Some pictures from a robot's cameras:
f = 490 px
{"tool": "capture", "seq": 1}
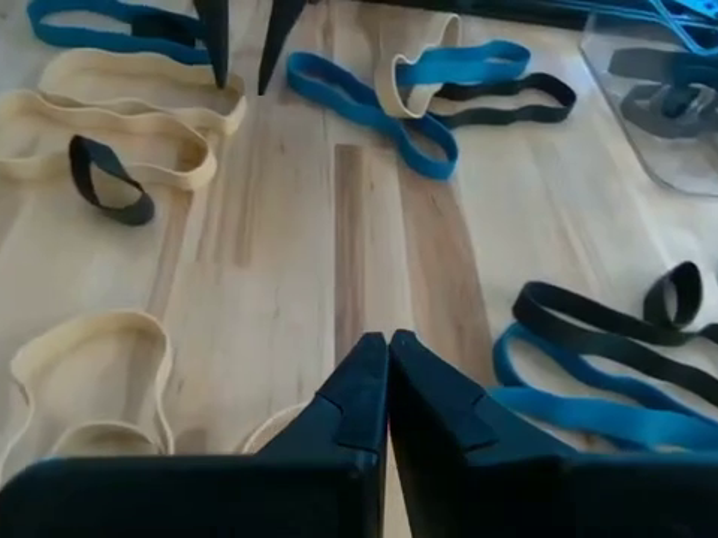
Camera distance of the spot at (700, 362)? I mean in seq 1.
Roughly 280 mm
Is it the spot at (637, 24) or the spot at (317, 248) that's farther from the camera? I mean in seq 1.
The spot at (637, 24)
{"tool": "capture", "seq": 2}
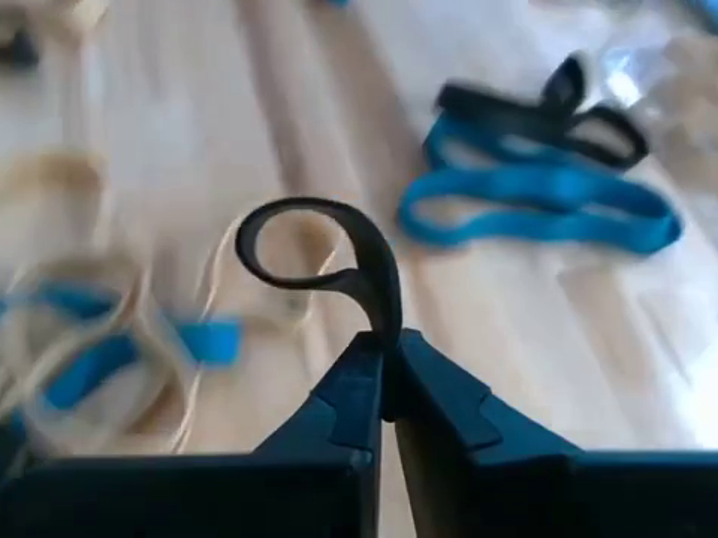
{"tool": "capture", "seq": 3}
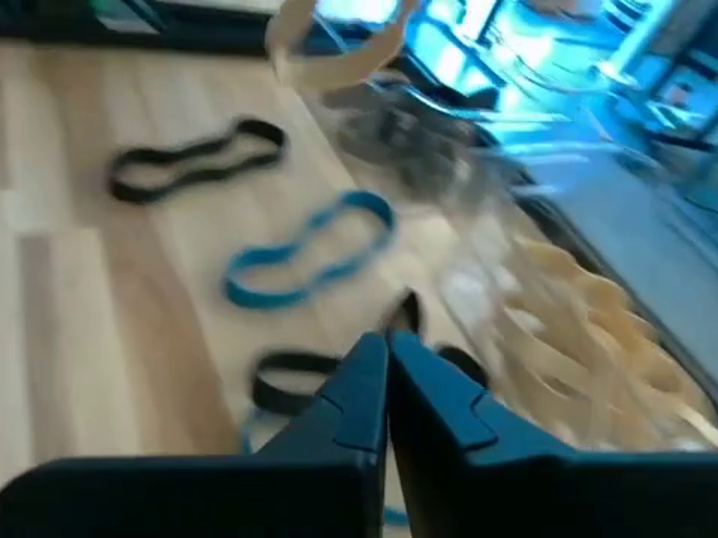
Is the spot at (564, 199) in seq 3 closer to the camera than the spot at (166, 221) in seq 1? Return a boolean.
False
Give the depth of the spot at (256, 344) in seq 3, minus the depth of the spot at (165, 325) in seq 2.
109 mm
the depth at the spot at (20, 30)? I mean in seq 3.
Roughly 388 mm
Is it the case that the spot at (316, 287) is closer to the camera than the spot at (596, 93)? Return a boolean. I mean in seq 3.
True
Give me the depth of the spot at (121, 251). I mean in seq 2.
Roughly 202 mm
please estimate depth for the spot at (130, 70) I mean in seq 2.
Roughly 254 mm
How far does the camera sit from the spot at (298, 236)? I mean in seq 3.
Roughly 345 mm
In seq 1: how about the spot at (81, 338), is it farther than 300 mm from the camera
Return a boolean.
False
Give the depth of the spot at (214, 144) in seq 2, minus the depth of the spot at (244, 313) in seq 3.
-46 mm
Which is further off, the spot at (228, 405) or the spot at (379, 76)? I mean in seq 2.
The spot at (379, 76)
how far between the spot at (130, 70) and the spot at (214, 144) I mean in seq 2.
Roughly 65 mm
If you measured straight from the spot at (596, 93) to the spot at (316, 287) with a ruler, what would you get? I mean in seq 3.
Roughly 3703 mm
